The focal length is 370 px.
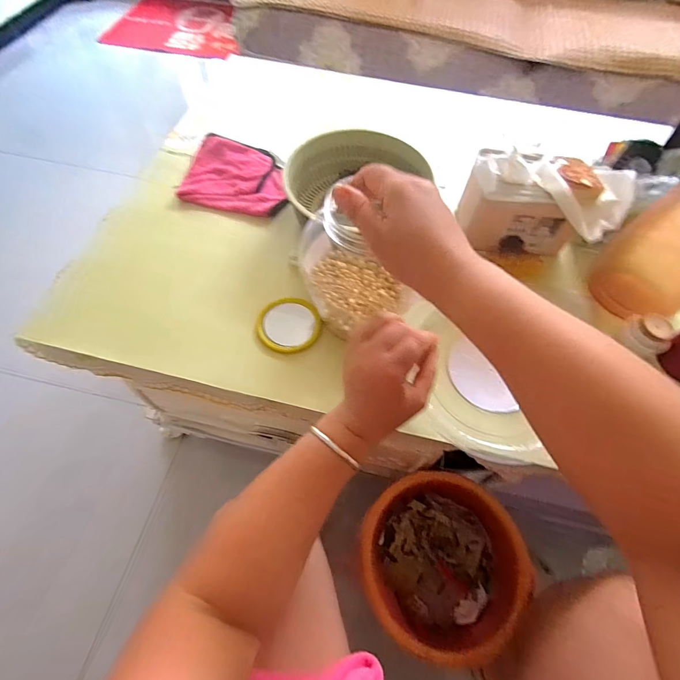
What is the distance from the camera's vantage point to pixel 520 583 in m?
0.575

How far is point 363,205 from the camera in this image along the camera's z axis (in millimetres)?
291

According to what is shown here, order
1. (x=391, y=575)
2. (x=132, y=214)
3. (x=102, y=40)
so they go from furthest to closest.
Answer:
(x=102, y=40), (x=391, y=575), (x=132, y=214)

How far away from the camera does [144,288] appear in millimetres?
559

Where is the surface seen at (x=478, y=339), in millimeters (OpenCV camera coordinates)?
(99, -1, 267)

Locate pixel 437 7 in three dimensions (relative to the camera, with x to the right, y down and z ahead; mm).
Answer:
(294, -1001, 1125)

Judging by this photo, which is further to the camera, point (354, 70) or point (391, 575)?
point (354, 70)

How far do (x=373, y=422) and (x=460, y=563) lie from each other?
0.453m

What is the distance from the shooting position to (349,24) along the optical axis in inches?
44.19

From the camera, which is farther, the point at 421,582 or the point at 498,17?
the point at 498,17

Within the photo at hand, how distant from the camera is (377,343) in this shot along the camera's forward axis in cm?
34.0

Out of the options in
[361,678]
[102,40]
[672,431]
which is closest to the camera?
[672,431]

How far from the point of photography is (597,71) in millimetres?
1106

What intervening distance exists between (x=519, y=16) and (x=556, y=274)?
3.524 ft

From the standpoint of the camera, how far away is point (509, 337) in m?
0.250

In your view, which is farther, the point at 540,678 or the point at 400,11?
the point at 400,11

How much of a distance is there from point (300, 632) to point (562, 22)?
1.657 metres

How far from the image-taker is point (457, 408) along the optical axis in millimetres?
464

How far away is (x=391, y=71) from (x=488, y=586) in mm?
1372

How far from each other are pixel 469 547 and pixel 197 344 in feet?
1.863

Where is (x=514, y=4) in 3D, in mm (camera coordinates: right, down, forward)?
(555, -1063, 1185)

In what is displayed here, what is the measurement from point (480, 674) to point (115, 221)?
1028 mm

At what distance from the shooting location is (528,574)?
1.885 ft
